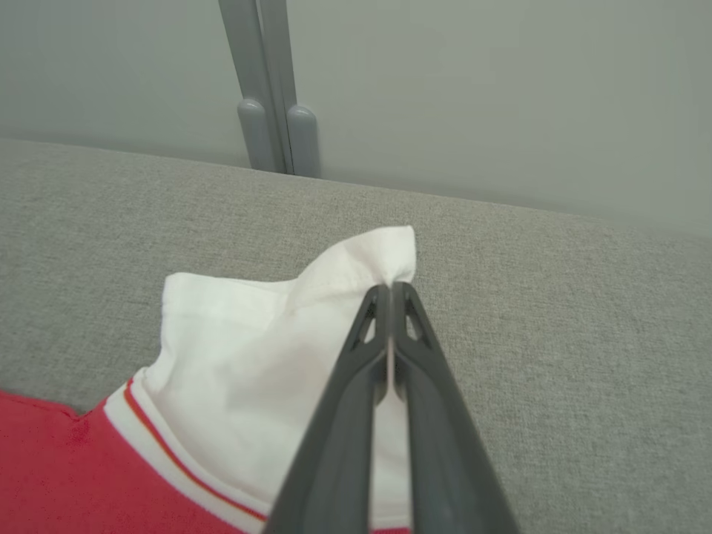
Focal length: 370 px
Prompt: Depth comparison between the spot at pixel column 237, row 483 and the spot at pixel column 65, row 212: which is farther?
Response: The spot at pixel column 65, row 212

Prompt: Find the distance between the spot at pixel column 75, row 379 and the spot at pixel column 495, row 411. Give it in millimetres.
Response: 187 mm

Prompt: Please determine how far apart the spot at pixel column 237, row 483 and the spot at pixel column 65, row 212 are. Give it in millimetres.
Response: 187 mm

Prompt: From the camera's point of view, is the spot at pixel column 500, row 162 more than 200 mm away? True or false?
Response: True

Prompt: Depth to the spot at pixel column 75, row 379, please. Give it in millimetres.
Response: 162 mm

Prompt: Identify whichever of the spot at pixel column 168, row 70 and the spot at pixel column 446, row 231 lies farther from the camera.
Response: The spot at pixel column 168, row 70

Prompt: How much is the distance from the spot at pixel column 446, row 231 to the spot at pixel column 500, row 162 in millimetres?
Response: 331 mm

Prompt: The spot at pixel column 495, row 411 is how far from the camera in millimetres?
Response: 165 mm

